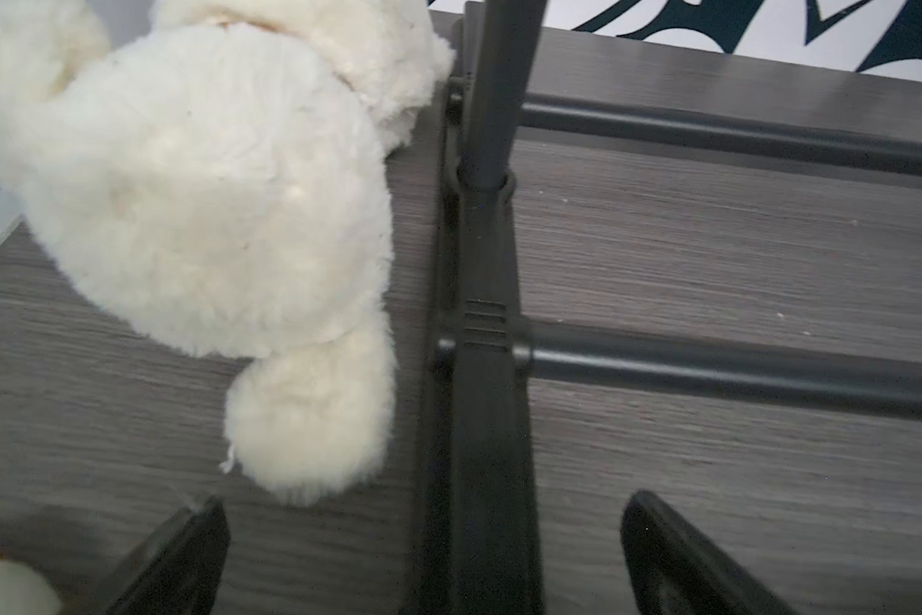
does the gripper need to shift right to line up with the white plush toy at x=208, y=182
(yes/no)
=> no
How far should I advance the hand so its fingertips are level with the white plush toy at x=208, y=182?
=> 46 millimeters
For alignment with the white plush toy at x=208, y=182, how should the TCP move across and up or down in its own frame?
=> left by 55 millimeters, then up by 61 millimeters
